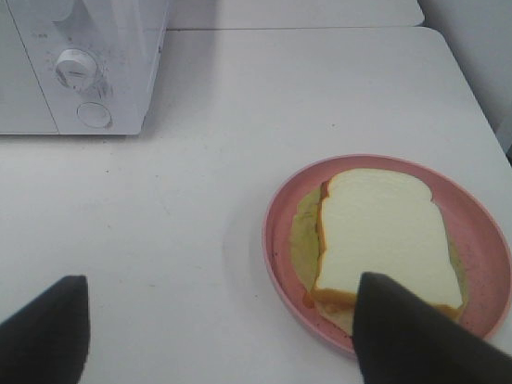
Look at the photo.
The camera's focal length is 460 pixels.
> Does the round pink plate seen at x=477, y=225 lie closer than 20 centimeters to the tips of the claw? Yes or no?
no
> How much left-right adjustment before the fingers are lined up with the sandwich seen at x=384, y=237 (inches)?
right 5.3 inches
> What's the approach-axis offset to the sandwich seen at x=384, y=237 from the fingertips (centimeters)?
roughly 23.0 centimeters
